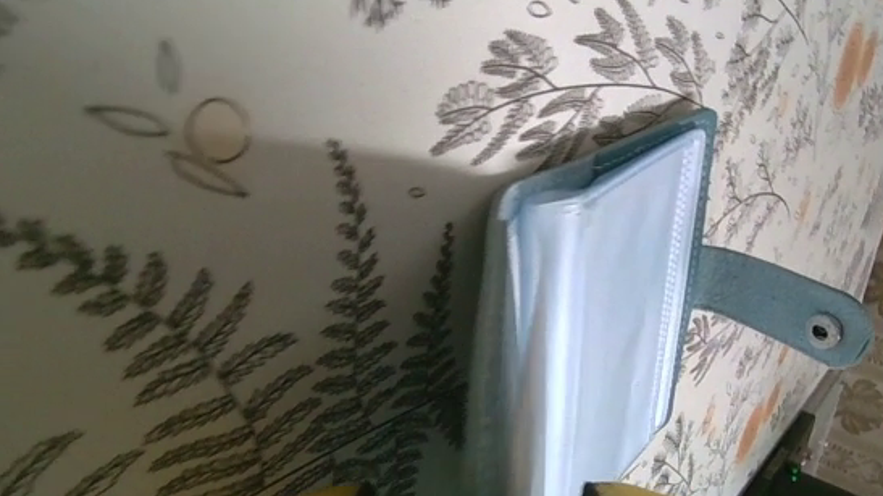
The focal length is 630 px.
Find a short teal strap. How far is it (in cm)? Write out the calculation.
Position in the image: (772, 299)
Edges: (697, 267), (868, 343)
Span in the image = √((868 - 697)² + (343 - 267)²) = 187 px
Physical span ≈ 4.6 cm
Distance = focal length × physical span / span in the image = 630 × 4.6 / 187 = 15.5 cm
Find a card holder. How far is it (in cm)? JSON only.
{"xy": [599, 267], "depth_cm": 12.8}
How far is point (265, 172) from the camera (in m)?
0.076
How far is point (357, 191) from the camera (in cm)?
8.8
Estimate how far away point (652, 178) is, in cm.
13.8
